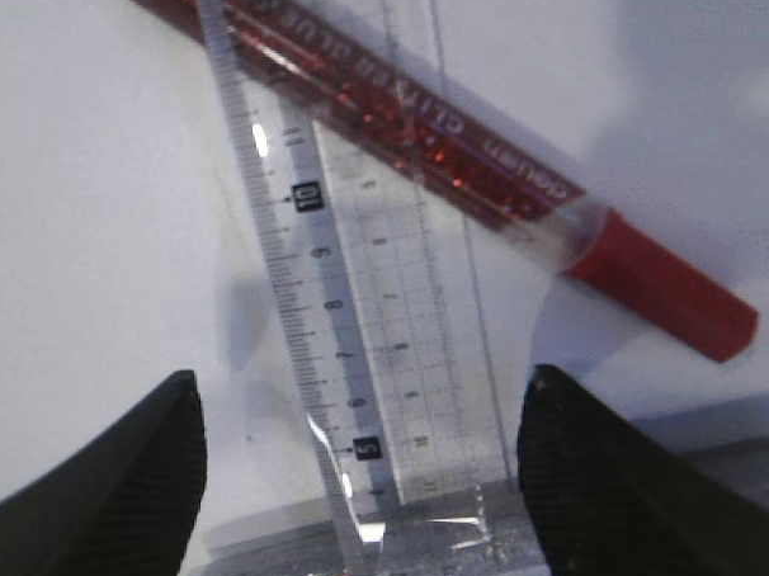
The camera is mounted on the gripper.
Looking through the camera, the red glue pen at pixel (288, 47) is about 10 centimetres away.
The ruler is located 1 centimetre from the end effector's fingertips.
Seen from the wrist camera, the red glue pen sits off the gripper axis vertically, at 6 centimetres up.
The arm's lateral step to align the jaws with the red glue pen is 1 centimetre to the left.
